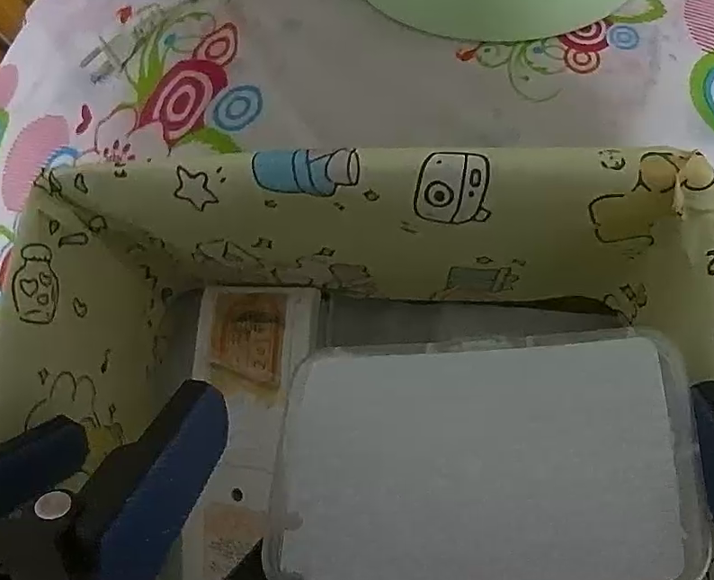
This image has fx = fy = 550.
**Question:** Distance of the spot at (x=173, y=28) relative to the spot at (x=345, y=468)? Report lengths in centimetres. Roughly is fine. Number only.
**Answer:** 29

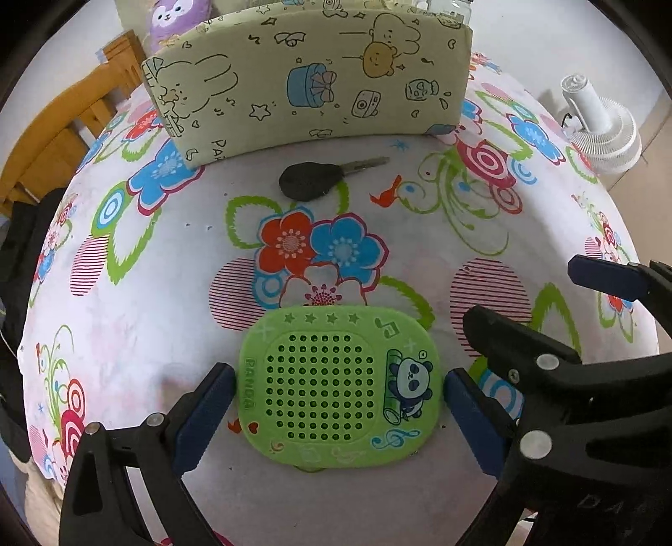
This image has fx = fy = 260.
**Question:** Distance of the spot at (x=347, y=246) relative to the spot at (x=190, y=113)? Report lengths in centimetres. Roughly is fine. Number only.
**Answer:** 13

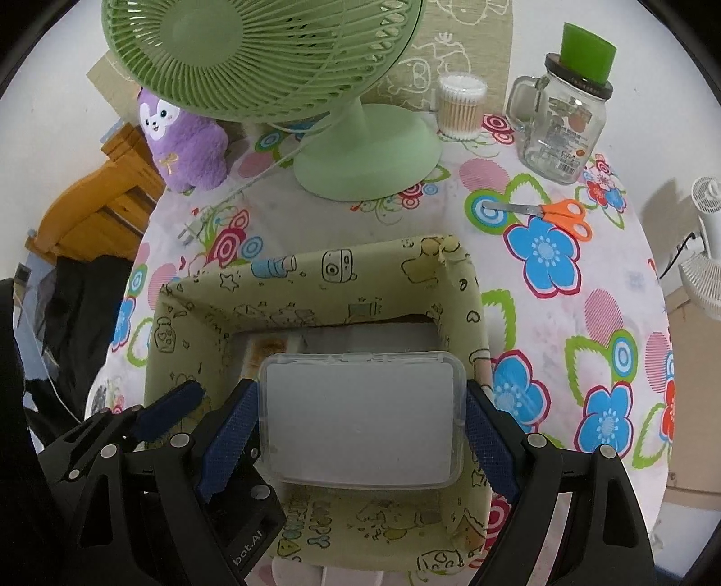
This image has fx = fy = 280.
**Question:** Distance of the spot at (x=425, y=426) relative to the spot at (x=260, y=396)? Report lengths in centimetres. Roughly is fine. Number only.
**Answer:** 7

